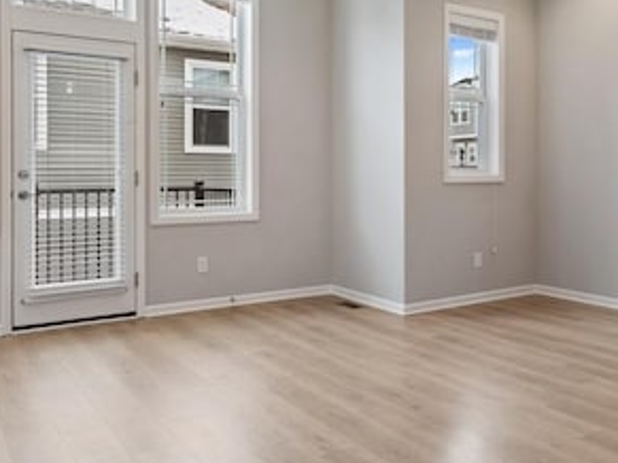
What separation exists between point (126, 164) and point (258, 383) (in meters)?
2.29

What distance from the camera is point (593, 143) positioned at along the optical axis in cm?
524

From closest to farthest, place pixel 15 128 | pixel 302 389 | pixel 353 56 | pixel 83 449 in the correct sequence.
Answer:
1. pixel 83 449
2. pixel 302 389
3. pixel 15 128
4. pixel 353 56

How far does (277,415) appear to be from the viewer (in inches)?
123

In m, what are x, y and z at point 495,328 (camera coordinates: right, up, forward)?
(1.38, -0.70, 4.65)

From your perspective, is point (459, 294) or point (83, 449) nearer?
point (83, 449)

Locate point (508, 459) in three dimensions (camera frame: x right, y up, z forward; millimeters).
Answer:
(796, -890, 2555)

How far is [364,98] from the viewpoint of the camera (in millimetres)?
5480

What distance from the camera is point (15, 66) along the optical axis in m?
4.66

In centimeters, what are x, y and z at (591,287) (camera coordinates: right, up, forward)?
(244, -48, 536)

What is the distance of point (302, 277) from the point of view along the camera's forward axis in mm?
5942

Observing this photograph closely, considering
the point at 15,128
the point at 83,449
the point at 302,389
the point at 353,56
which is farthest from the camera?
the point at 353,56

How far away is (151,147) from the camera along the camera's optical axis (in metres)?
5.18

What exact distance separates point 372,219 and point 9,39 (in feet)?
9.95

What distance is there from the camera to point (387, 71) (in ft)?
16.9

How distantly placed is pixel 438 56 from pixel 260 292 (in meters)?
2.54

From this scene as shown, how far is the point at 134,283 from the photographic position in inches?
206

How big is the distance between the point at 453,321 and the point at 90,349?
254 cm

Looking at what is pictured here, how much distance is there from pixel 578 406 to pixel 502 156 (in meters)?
2.93

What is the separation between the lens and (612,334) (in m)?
4.36

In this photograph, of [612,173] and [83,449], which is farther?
[612,173]

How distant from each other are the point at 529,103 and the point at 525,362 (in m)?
2.82
